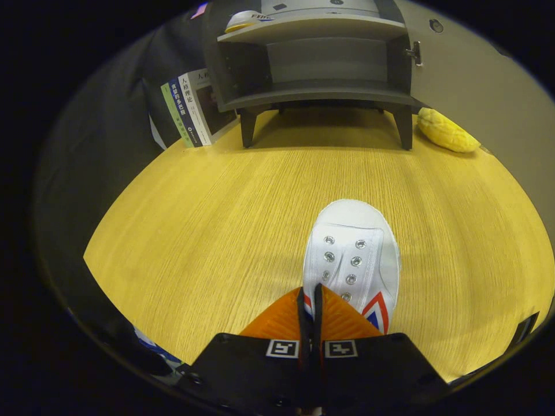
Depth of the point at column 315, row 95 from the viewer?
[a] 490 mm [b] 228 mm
b
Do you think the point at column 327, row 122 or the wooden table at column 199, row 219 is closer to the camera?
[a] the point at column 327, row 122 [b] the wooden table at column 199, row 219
b
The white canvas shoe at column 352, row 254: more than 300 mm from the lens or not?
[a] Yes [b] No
b
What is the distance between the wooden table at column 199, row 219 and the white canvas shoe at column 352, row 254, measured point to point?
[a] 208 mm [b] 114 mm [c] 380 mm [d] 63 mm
a
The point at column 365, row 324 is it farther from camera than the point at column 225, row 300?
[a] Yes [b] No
b
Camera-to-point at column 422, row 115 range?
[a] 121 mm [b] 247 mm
b
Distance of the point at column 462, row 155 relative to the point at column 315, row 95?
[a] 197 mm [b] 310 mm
b
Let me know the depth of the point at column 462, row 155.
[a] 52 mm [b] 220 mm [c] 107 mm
b
